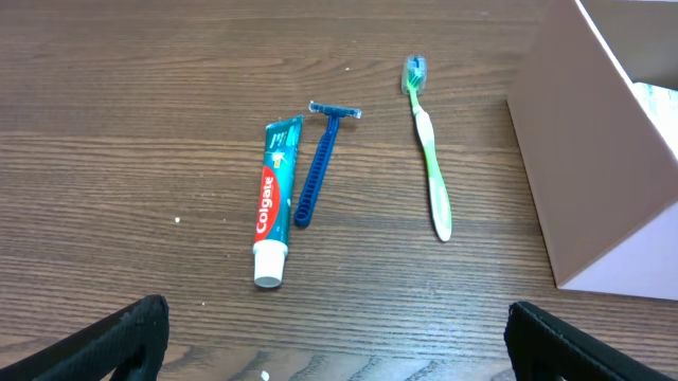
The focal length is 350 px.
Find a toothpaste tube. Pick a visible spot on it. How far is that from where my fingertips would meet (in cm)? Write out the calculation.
Where the fingertips would meet: at (337, 313), depth: about 9.5 cm
Toothpaste tube: at (283, 131), depth: about 26.8 cm
Forward = object depth - fingertip depth = 26.8 - 9.5 = 17.3 cm
Right of the fingertips: about -4.4 cm
Down from the fingertips: about -8.0 cm
Total distance = sqrt(forward^2 + right^2 + down^2) = sqrt(17.3^2 + (-4.4)^2 + (-8.0)^2) = 19.6 cm
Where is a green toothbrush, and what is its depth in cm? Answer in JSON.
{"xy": [413, 84], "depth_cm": 31.0}
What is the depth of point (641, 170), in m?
0.15
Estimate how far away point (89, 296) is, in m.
0.20
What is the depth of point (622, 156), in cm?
16.3
